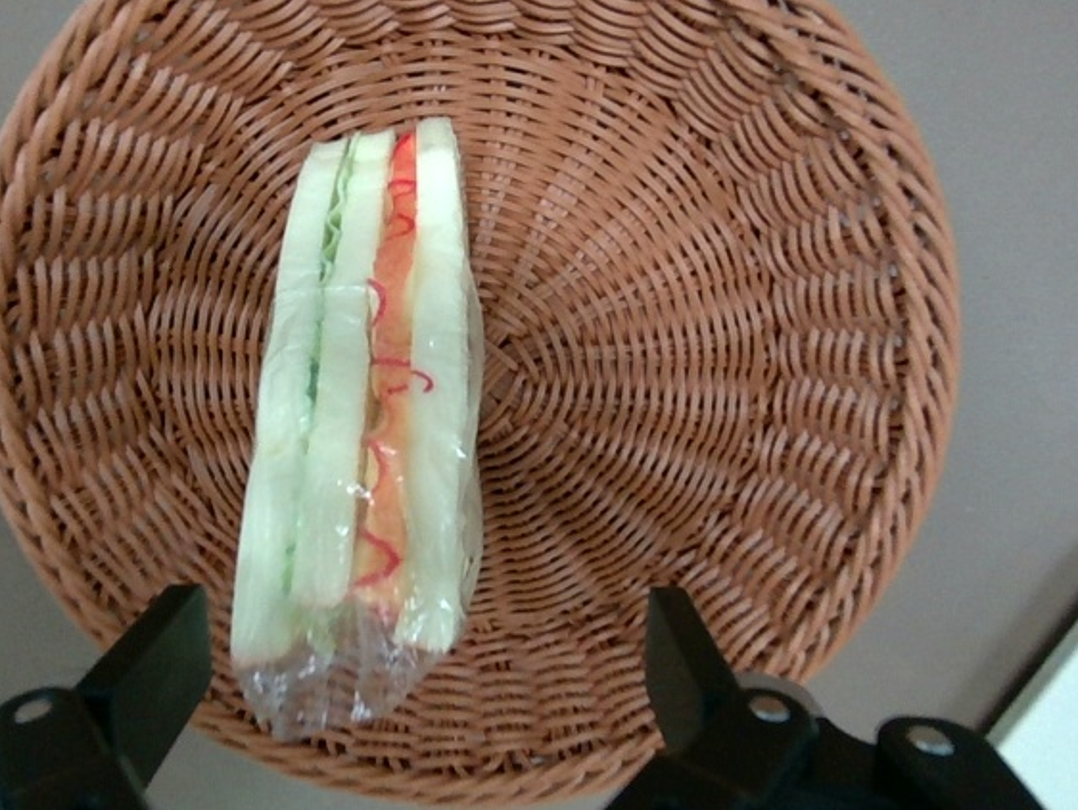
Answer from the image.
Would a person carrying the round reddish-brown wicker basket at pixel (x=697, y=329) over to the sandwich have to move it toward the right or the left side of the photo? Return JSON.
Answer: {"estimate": "left"}
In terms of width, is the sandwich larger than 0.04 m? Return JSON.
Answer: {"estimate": true}
